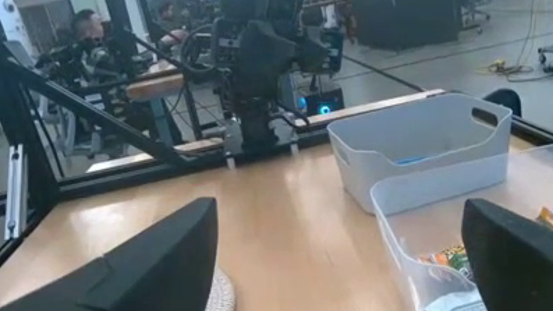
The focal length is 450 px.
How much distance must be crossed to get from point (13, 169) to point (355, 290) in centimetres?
57.2

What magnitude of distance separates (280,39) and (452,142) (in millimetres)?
271

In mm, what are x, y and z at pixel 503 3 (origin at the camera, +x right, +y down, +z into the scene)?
(2402, -1607, 4569)

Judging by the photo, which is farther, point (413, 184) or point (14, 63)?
point (14, 63)

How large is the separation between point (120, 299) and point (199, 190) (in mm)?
636

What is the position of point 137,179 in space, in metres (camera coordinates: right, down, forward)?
(-0.228, 0.038, 0.764)

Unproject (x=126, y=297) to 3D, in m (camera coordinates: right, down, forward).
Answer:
(-0.020, 0.019, 0.063)

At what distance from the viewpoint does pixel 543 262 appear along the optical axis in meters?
0.07

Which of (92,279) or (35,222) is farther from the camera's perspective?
(35,222)

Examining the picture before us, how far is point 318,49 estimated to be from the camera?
57.3cm

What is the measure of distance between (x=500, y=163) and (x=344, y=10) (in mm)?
4746

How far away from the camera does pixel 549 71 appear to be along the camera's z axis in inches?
145.82

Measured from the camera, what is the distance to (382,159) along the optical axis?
1.542ft

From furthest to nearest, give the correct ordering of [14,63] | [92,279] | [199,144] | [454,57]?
[454,57] → [199,144] → [14,63] → [92,279]

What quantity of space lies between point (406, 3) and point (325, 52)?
4618 mm

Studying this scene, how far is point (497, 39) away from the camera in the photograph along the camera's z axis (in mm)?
4558

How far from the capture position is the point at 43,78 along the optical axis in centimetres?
70.8

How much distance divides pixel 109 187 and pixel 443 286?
59.2 cm

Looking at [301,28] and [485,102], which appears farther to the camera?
[301,28]

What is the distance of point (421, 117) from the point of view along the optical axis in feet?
1.97

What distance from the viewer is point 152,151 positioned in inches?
30.18

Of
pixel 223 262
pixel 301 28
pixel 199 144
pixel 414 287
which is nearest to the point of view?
pixel 414 287

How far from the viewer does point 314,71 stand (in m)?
0.59
